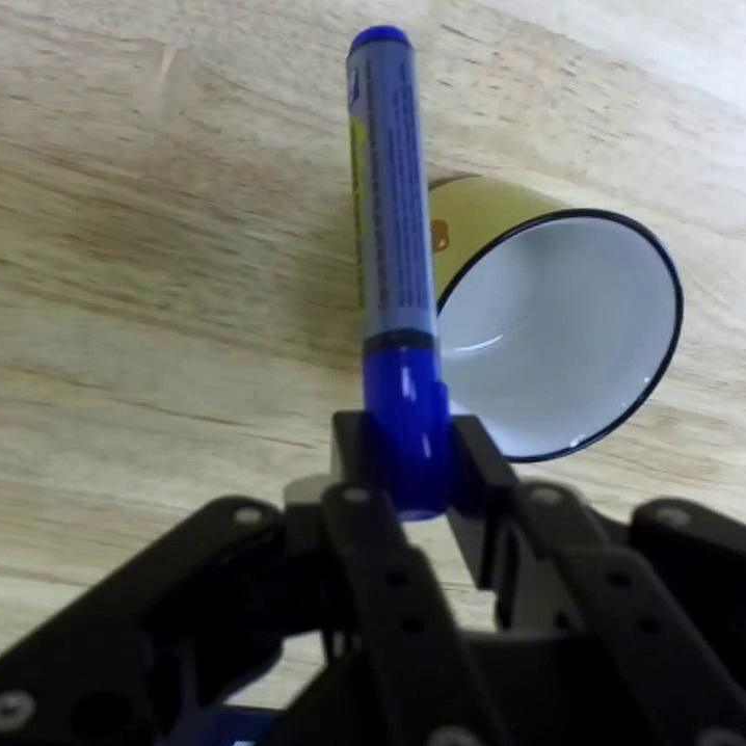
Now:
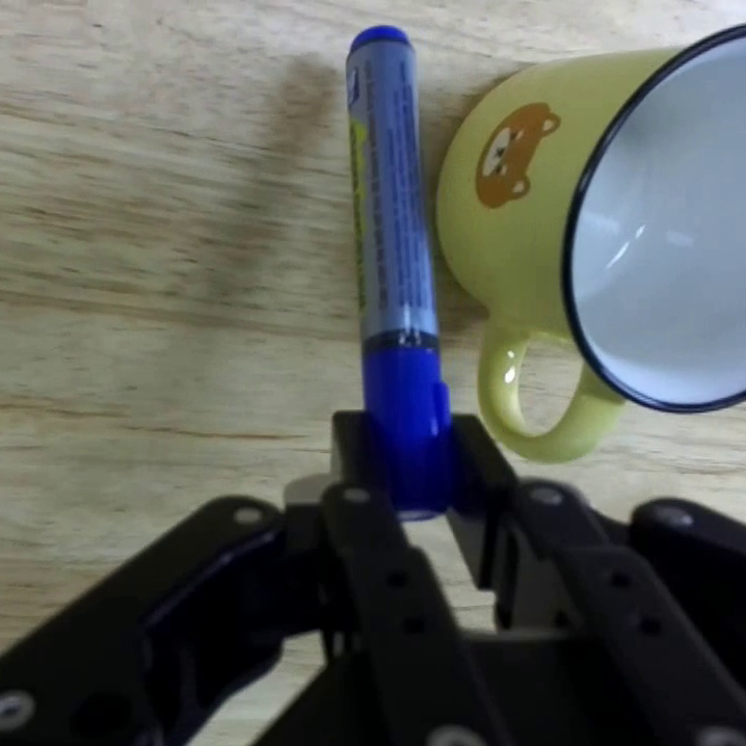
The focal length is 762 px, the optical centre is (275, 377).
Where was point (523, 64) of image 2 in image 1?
[458, 174]
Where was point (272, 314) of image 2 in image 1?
[238, 332]
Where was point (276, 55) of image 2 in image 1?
[266, 146]
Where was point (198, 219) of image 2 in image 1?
[191, 257]
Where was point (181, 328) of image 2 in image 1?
[167, 334]
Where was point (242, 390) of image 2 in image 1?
[208, 384]
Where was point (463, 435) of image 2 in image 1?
on the gripper
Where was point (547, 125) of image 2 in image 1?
[442, 242]
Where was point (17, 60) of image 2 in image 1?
[72, 129]
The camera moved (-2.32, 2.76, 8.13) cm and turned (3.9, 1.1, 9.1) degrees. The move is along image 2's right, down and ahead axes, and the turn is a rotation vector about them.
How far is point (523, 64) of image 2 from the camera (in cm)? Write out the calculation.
In image 1: (458, 174)
Lens distortion: small
Corrected for the turn = (458, 174) rotated by (-3.9, -1.1, -9.1) degrees = (410, 205)
Shift in y = 205 - 64 = 141 px
Pixels from centre = 205 - 377 = -172 px
Depth = (focal length × move down - pixels from centre × move ahead) / shift = (762 × 2.76 - (-172) × 8.13) / 141 = (2103.12 - (-1398.36)) / 141 = 3501.48 / 141 = 24.8 cm
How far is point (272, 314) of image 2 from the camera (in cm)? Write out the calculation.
In image 1: (238, 332)
Lens distortion: small
Corrected for the turn = (238, 332) rotated by (-3.9, -1.1, -9.1) degrees = (221, 391)
Shift in y = 391 - 314 = 77 px
Pixels from centre = 391 - 377 = 14 px
Depth = (focal length × move down - pixels from centre × move ahead) / shift = (762 × 2.76 - 14 × 8.13) / 77 = (2103.12 - 113.82) / 77 = 1989.3 / 77 = 25.8 cm
